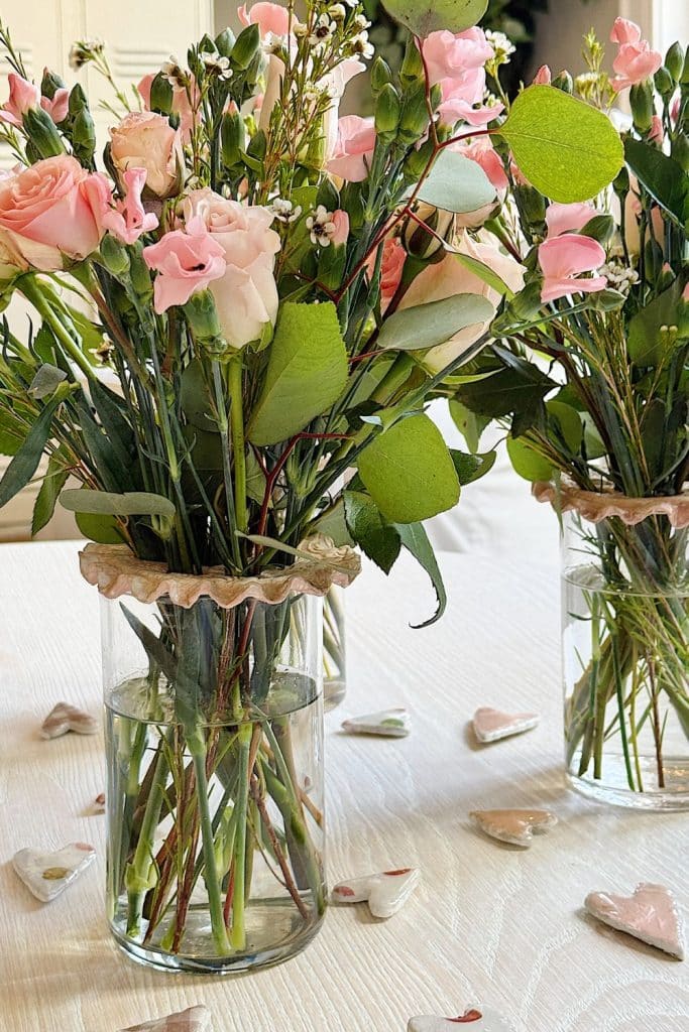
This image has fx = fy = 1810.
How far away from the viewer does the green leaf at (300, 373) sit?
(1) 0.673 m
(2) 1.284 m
1
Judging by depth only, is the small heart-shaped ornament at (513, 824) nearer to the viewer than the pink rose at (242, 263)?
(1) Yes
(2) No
2
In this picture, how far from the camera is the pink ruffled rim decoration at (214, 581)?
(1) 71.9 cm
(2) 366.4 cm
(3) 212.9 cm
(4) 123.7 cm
1
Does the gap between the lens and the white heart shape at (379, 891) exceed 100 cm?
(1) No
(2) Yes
1
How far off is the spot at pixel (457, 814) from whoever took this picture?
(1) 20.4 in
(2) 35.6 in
2
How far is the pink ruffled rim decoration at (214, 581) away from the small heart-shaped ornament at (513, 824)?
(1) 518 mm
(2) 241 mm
2
